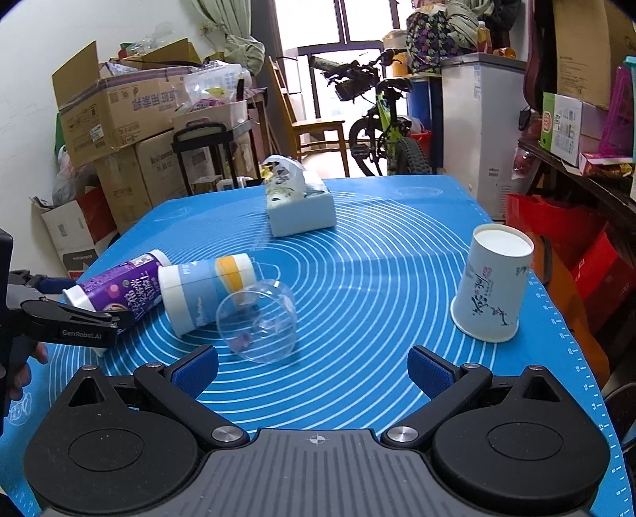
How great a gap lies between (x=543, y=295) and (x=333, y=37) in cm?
310.2

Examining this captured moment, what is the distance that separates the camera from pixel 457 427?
0.055m

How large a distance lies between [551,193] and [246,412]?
1237 mm

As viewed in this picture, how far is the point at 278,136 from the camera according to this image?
1864 mm

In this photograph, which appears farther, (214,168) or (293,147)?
(293,147)

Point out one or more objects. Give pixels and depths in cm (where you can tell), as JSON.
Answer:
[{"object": "tissue box", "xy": [298, 203], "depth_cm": 38.1}, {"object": "white paper cup", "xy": [493, 286], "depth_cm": 19.5}, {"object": "purple cup", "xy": [119, 286], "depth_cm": 25.2}, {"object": "bicycle", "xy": [378, 119]}, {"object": "clear cup", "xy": [258, 318]}]

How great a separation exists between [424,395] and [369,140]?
60.02 inches

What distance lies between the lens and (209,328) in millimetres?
272

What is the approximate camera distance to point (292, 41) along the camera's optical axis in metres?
2.014

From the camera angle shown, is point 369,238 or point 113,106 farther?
point 113,106

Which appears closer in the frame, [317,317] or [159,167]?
[317,317]

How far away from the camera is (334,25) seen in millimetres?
2123

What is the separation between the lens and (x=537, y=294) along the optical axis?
24.8cm

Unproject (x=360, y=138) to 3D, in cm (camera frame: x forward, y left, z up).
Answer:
(159.0, -25.0, 82.4)

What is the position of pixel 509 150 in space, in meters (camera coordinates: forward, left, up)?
(1.052, -0.874, 0.585)

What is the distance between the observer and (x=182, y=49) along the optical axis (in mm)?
815

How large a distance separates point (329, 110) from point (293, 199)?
2.812 m

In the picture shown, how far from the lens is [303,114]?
2430 mm
